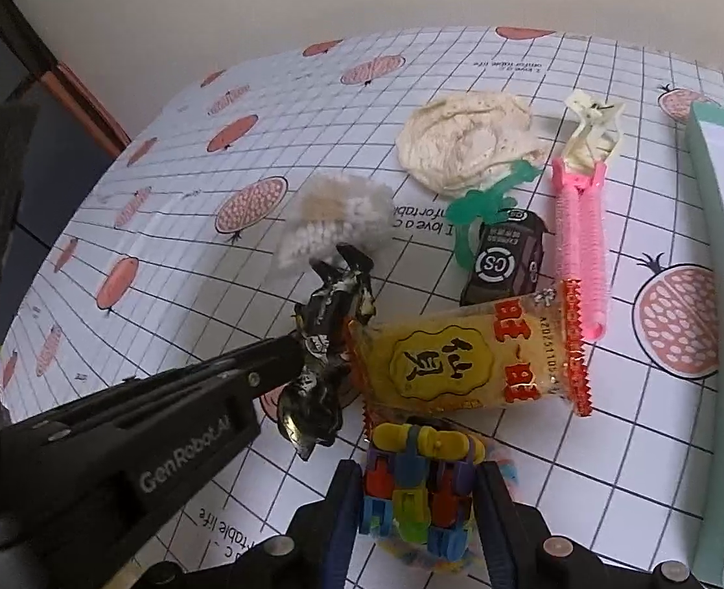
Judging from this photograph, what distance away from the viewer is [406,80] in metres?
0.359

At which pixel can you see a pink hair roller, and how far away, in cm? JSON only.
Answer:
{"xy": [584, 247], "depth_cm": 16.4}

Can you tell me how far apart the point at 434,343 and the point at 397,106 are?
0.262 metres

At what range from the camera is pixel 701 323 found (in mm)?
142

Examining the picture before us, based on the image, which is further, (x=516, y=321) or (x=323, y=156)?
(x=323, y=156)

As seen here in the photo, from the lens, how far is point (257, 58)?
62.0 centimetres

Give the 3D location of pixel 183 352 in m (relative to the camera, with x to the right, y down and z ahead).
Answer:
(-0.129, 0.037, 0.266)

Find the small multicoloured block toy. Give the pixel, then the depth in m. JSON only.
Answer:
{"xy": [419, 487], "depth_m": 0.102}

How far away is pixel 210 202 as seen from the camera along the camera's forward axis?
14.37 inches

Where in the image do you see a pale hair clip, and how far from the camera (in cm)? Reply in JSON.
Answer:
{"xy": [591, 120], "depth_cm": 18.9}

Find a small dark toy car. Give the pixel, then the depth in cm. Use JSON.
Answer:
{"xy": [507, 263], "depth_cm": 16.8}

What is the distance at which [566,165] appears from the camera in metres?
0.195

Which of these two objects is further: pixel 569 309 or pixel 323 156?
pixel 323 156

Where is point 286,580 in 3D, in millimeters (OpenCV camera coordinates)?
(-17, 54, 62)

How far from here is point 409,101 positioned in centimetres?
33.1

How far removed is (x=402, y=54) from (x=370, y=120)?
0.149 m

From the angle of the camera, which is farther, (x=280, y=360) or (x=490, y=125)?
(x=490, y=125)

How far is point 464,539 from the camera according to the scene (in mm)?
97

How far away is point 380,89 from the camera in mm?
366

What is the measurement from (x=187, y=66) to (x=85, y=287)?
62.5 centimetres

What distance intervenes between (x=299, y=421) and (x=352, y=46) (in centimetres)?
50.4

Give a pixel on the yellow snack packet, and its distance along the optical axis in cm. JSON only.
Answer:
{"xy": [471, 364], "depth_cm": 14.7}
